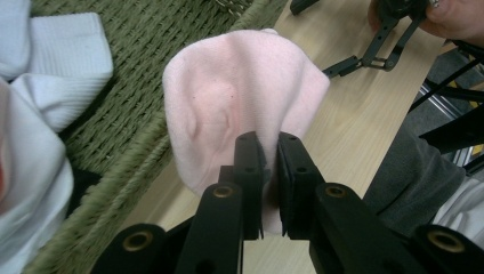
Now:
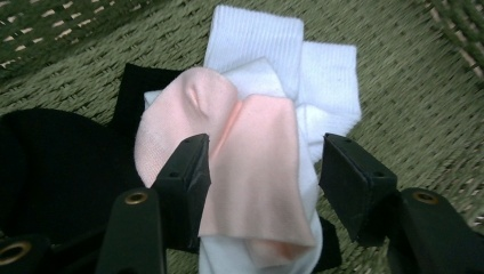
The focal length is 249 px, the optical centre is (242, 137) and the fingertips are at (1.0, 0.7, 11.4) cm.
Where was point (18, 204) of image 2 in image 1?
out of view
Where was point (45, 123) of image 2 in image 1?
out of view
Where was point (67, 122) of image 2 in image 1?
out of view
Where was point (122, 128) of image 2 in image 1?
out of view
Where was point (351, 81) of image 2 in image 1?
[100, 45]
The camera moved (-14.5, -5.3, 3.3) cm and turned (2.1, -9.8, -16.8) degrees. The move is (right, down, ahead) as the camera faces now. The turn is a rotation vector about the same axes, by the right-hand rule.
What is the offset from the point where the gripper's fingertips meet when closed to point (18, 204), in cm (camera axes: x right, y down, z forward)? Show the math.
Match in image 1: out of view, so can't triangulate
Depth ≈ 14.2 cm
Right of the camera = (x − centre x) × depth / focal length = (18 − 242) × 14.2 / 249 = -12.8 cm
Down from the camera = (y − centre y) × depth / focal length = (204 − 137) × 14.2 / 249 = 3.8 cm
Offset = (right, down, depth) − fingertips = (-12.8, 3.8, 14.2) − (1.0, 0.7, 11.4) = (-13.8, 3.1, 2.8) cm
Is that point where the fingertips would close? no
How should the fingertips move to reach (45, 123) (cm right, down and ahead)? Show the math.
Match in image 1: out of view, so can't triangulate
Depth ≈ 14.6 cm
Right of the camera ≈ -11.7 cm
Down from the camera ≈ -0.8 cm
Offset = (right, down, depth) − fingertips = (-11.7, -0.8, 14.6) − (1.0, 0.7, 11.4) = (-12.7, -1.5, 3.2) cm
Is that point where the fingertips would close? no
